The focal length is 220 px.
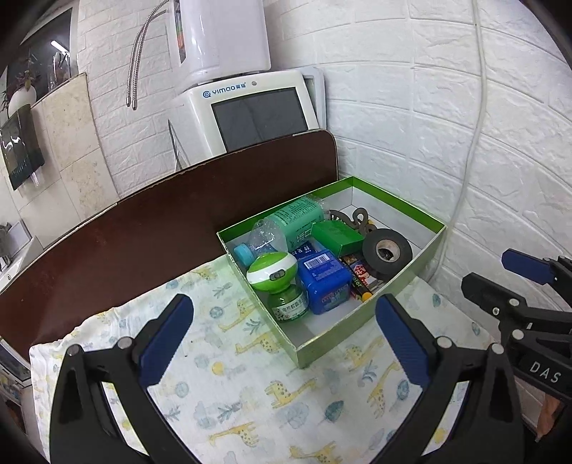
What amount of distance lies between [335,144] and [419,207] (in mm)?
183

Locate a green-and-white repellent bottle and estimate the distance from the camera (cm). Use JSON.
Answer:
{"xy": [274, 273], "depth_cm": 21.7}

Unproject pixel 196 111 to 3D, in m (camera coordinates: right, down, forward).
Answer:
(-0.133, -0.181, 0.266)

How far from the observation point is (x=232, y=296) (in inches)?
11.83

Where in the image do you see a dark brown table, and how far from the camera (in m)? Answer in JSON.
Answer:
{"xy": [143, 232], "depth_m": 0.250}

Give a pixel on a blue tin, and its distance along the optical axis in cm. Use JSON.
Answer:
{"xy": [324, 280], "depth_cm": 23.7}

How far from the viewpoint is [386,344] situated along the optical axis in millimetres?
214

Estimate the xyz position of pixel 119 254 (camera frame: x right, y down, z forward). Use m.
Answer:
(-0.231, 0.028, 0.238)

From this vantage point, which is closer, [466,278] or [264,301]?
[466,278]

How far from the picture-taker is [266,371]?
8.28 inches

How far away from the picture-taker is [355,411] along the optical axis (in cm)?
15.9

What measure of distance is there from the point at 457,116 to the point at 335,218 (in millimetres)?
239

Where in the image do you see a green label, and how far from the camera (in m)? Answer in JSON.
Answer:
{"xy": [293, 221], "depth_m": 0.296}

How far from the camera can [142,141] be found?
1.897ft

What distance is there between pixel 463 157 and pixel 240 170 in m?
0.310

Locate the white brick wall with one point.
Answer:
(465, 125)

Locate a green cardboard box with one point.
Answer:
(422, 264)

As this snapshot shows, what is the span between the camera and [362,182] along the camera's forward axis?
1.259 feet

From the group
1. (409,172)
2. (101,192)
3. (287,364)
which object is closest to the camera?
(287,364)

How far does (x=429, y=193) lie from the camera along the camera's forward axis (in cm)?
27.8

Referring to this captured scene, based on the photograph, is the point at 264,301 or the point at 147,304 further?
the point at 147,304

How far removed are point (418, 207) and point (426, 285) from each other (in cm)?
12.4

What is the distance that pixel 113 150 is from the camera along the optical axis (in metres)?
0.525
